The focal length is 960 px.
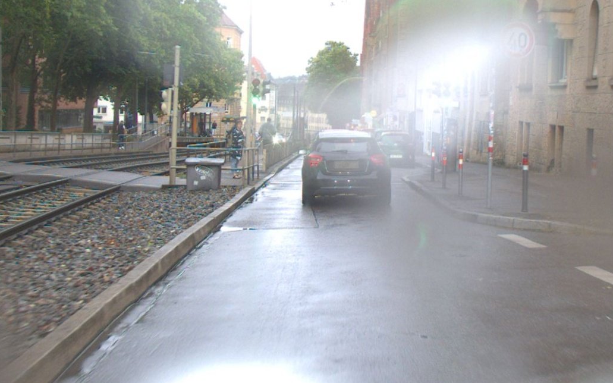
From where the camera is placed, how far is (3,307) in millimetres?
8511

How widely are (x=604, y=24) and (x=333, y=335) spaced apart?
17960 mm

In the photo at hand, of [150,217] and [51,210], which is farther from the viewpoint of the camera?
[51,210]

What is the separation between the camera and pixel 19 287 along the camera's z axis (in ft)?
31.4

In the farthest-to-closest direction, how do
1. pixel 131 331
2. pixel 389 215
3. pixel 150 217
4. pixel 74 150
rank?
pixel 74 150
pixel 389 215
pixel 150 217
pixel 131 331

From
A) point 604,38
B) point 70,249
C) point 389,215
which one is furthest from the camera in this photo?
point 604,38

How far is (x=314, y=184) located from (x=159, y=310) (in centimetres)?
991

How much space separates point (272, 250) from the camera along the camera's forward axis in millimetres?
12110

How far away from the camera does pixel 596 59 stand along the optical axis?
80.0ft

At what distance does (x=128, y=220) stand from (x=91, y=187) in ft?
27.2

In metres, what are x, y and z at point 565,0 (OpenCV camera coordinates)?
(7.09, -4.98, 25.75)

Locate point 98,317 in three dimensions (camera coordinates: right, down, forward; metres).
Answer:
(-1.53, 0.88, 7.26)

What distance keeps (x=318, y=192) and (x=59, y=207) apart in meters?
5.25

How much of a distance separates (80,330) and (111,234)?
7665 mm

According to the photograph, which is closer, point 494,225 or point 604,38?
point 494,225

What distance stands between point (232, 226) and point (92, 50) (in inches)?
1983

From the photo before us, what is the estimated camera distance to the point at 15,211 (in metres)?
18.3

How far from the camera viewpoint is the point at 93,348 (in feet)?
22.2

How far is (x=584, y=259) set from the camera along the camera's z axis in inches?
420

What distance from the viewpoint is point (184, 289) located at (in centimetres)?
947

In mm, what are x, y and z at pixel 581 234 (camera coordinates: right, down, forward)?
(3686, 546, 12774)

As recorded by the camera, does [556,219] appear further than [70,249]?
Yes

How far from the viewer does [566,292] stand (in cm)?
898
